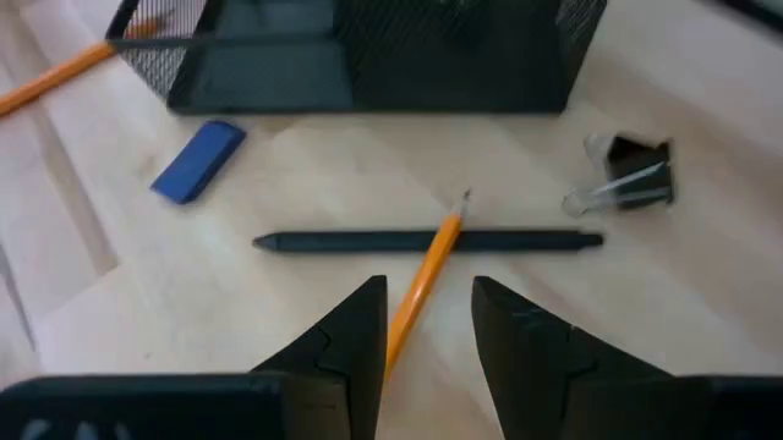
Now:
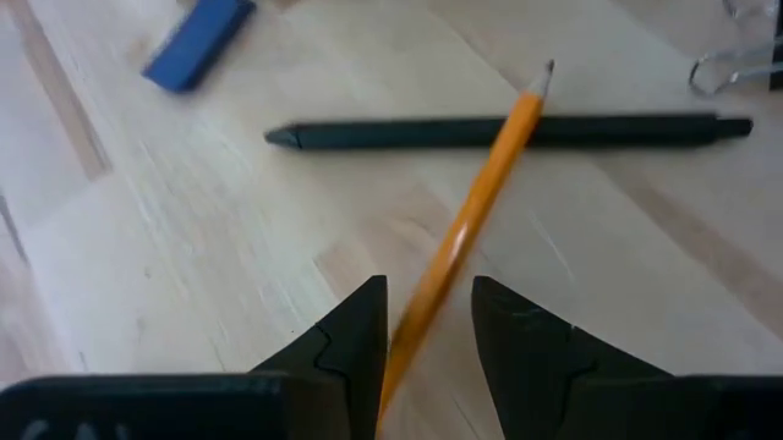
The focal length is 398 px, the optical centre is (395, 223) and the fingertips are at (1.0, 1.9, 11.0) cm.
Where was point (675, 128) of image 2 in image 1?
[553, 241]
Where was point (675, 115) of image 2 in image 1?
[553, 230]
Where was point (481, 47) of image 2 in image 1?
[418, 175]
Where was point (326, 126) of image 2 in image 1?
[301, 234]
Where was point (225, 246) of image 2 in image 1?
[216, 332]
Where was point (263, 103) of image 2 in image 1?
[251, 212]
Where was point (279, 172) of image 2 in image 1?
[262, 271]
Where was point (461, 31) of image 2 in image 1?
[405, 162]
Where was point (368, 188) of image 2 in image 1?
[334, 284]
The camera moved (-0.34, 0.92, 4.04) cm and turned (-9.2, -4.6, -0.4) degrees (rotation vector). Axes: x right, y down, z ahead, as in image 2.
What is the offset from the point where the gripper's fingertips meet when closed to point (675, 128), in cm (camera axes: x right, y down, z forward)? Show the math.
Same point in image 1: (553, 241)
Lens distortion: small
Corrected for the turn = (553, 241) rotated by (9.2, 4.6, 0.4) degrees = (592, 178)
Shift in x = 592 - 675 = -83 px
Pixels from centre = 592 - 395 = 197 px
Depth = (focal length * move right - pixels from centre * move ahead) / shift = (398 * (-0.34) - 197 * 4.04) / (-83) = (-135.32 - 795.88) / (-83) = -931.2 / (-83) = 11.2 cm
Right of the camera = (x - centre x) * depth / focal length = (675 - 395) * 11.2 / 398 = 7.9 cm
Down from the camera = (y - centre y) * depth / focal length = (128 - 223) * 11.2 / 398 = -2.7 cm
From the fingertips = (right, down, depth) - fingertips = (7.9, -2.7, 11.2) - (1.0, 1.9, 11.0) = (6.9, -4.6, 0.2) cm
Between the fingers? no
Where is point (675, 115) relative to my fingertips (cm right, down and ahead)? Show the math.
Same point in image 1: (553, 230)
Lens distortion: small
Corrected for the turn = (553, 230) rotated by (9.2, 4.6, 0.4) degrees = (593, 166)
Shift in x = 593 - 675 = -82 px
Pixels from centre = 593 - 395 = 198 px
Depth = (focal length * move right - pixels from centre * move ahead) / shift = (398 * (-0.34) - 198 * 4.04) / (-82) = (-135.32 - 799.92) / (-82) = -935.24 / (-82) = 11.4 cm
Right of the camera ≈ 8.2 cm
Down from the camera ≈ -3.1 cm
From the fingertips = (right, down, depth) - fingertips = (8.2, -3.1, 11.4) - (1.0, 1.9, 11.0) = (7.2, -5.0, 0.4) cm
Between the fingers? no
